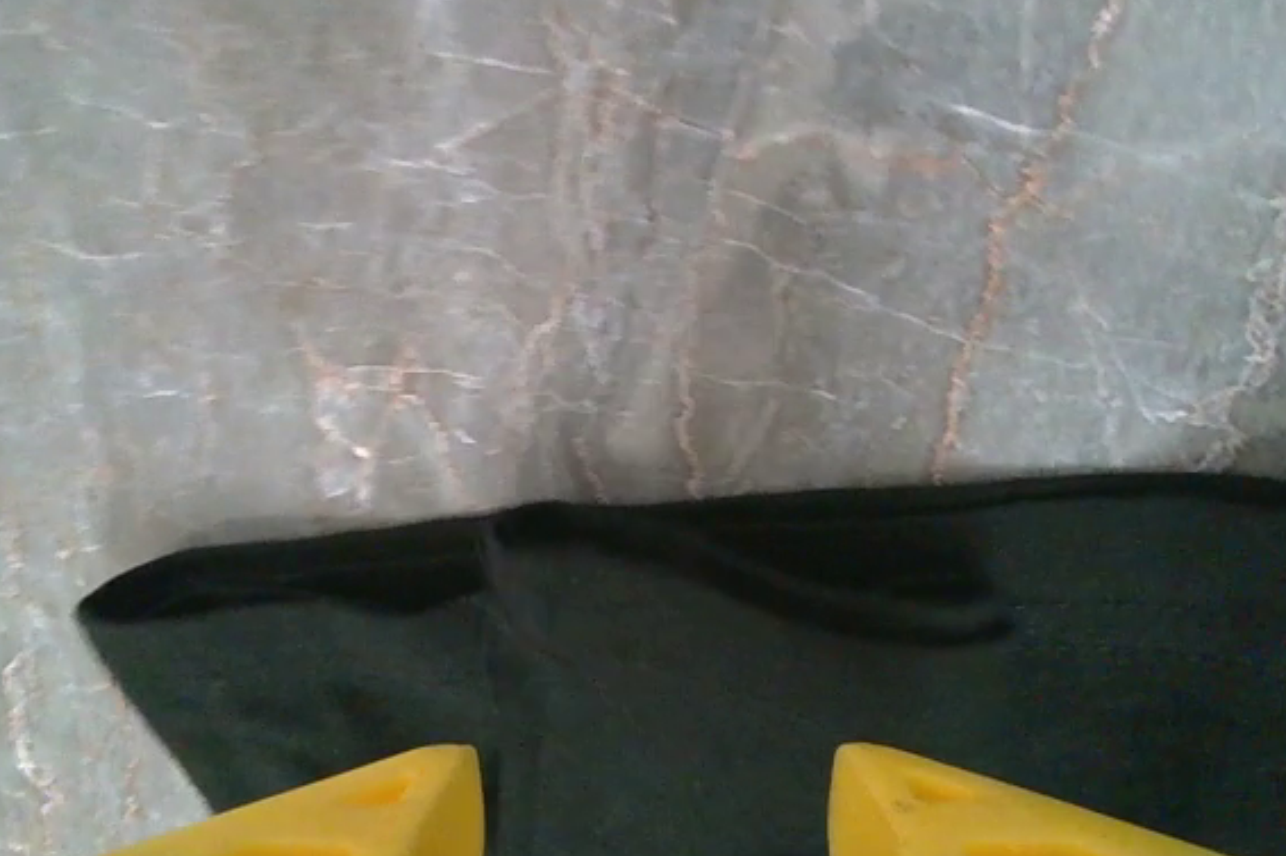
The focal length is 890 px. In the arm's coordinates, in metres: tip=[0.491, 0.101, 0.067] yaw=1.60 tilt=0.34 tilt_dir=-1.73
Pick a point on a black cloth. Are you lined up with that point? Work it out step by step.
Black cloth: pixel (1134, 650)
Where the gripper would land: (750, 589)
Offset right in the picture ≈ 0.051 m
Offset up in the picture ≈ -0.001 m
Picture right, in the arm's axes = (cos(yaw), sin(yaw)) = (cos(1.60), sin(1.60)) = (-0.029, 1.000)
Picture up, in the arm's axes = (-sin(yaw), cos(yaw)) = (-1.000, -0.029)
Move = offset right × picture right + offset up × picture up = 0.051 × (-0.029, 1.000) + (-0.001) × (-1.000, -0.029) = (0.000, 0.051) m
Target = tip + move = (0.491, 0.101) + (0.000, 0.051) = (0.491, 0.152) m
Distance to move = √(0.000² + 0.051²) = 0.051 m
Lined up (within 0.02 m)? 0.051 ≥ 0.02, so no
